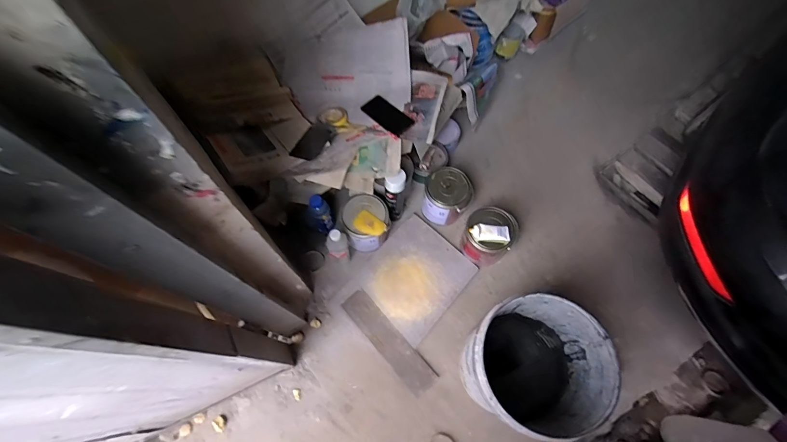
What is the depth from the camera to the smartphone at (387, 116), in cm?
105.6
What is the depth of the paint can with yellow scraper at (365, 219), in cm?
123.0
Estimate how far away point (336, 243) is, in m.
1.144
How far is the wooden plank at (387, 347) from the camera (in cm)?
115.0
